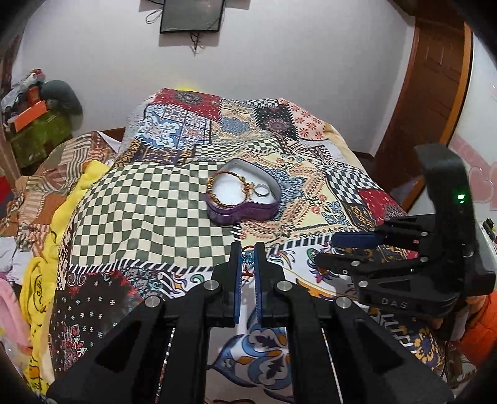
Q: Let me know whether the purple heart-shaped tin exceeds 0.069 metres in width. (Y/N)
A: Y.
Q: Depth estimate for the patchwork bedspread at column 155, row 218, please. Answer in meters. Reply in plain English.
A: The patchwork bedspread sits 0.228 metres from the camera.
